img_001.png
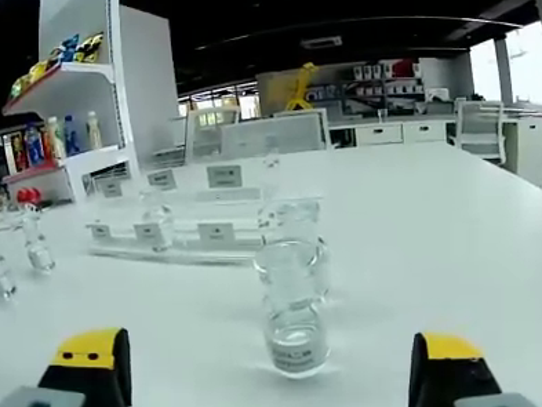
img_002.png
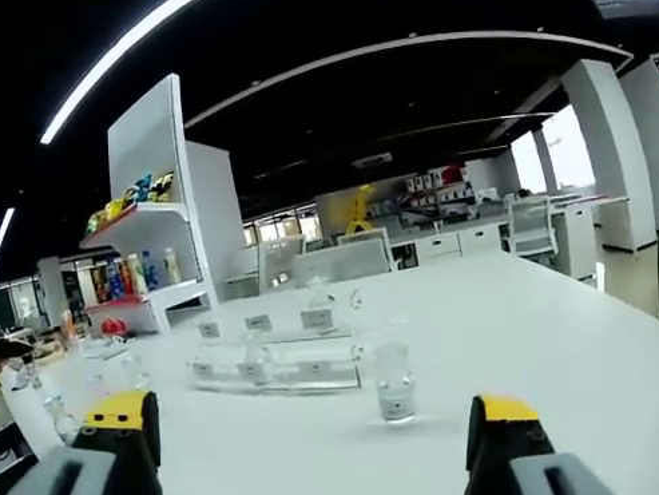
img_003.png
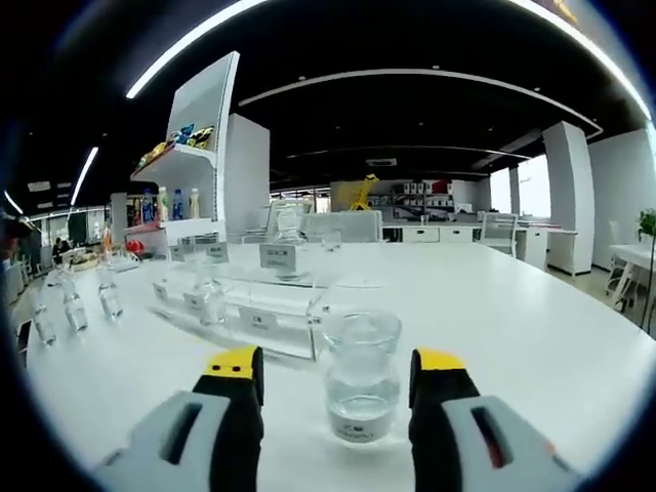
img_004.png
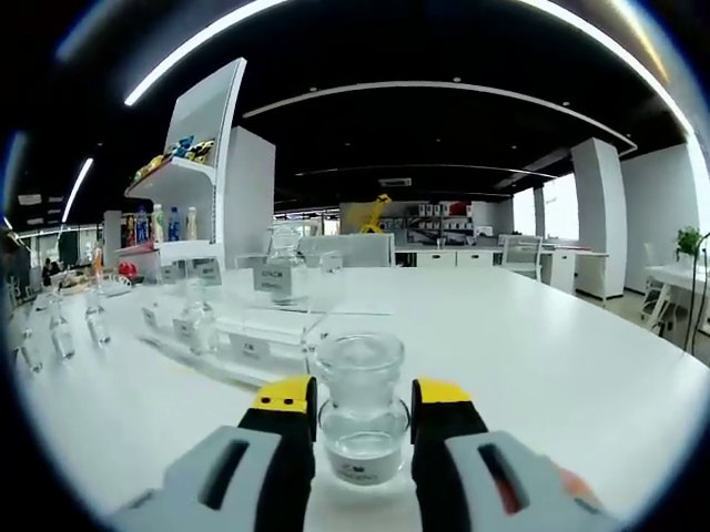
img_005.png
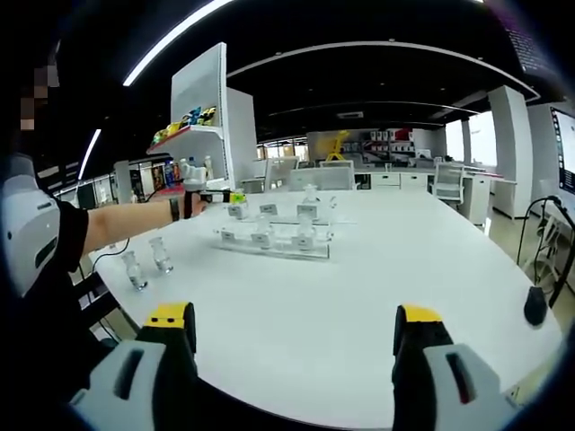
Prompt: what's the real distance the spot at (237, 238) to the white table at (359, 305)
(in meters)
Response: 0.36

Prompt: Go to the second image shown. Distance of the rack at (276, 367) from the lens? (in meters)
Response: 0.41

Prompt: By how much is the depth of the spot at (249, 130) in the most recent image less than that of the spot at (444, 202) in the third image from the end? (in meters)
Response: 1.49

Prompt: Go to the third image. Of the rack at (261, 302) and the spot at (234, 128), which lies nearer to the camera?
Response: rack at (261, 302)

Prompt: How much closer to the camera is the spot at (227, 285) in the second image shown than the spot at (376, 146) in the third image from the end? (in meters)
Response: 1.66

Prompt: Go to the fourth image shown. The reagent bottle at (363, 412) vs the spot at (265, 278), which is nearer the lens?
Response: reagent bottle at (363, 412)

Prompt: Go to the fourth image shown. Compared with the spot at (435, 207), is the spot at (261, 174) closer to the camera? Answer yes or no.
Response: Yes.

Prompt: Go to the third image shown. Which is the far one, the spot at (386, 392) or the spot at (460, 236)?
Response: spot at (460, 236)

